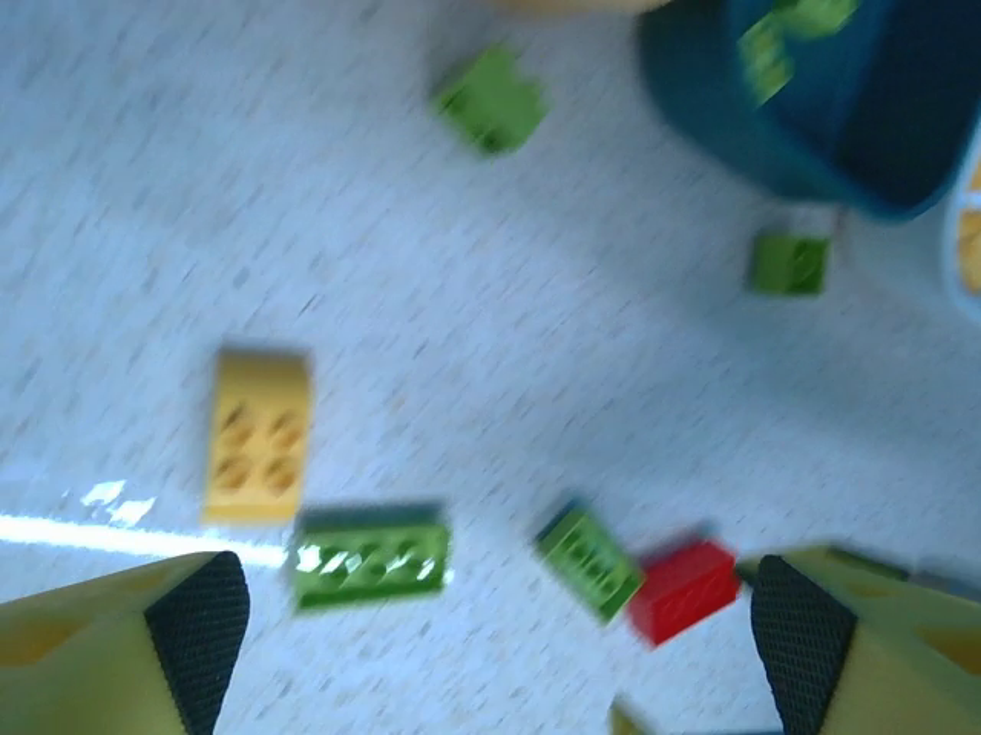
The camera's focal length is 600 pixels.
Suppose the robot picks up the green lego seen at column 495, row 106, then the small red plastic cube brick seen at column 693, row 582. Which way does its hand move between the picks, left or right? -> Right.
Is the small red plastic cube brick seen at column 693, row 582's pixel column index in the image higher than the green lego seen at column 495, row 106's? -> Yes.
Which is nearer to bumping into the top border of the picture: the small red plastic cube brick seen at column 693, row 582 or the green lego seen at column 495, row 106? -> The green lego.
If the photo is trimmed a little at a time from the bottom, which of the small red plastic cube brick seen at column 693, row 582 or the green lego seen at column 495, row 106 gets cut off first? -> The small red plastic cube brick.
